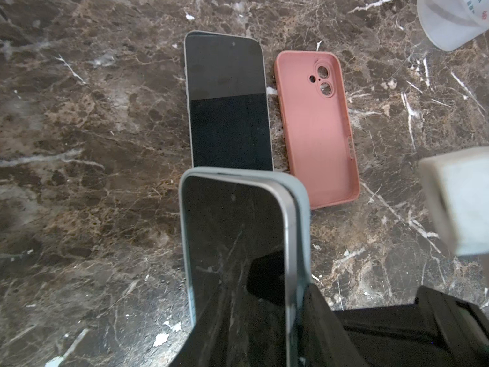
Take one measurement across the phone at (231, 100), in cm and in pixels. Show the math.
True span ~ 7.0 cm
Opposite edges: (187, 104), (266, 97)
Apparent span = sqrt((266 - 187)**2 + (104 - 97)**2) = 79 px
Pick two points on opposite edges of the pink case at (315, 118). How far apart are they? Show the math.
True span ~ 15.2 cm
Opposite edges: (304, 51), (330, 205)
Apparent span = sqrt((330 - 304)**2 + (205 - 51)**2) = 156 px
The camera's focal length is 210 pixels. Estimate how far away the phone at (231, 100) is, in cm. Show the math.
Depth = focal length * true span / apparent span = 210 * 7.0 / 79 = 18.6 cm
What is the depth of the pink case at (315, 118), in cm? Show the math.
Depth = focal length * true span / apparent span = 210 * 15.2 / 156 = 20.5 cm
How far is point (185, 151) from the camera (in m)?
0.181
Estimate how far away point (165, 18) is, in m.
0.188
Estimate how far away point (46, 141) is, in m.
0.151
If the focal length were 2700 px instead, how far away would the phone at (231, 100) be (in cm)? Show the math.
Depth = focal length * true span / apparent span = 2700 * 7.0 / 79 = 239.2 cm
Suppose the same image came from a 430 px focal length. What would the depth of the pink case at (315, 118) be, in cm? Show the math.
Depth = focal length * true span / apparent span = 430 * 15.2 / 156 = 41.9 cm
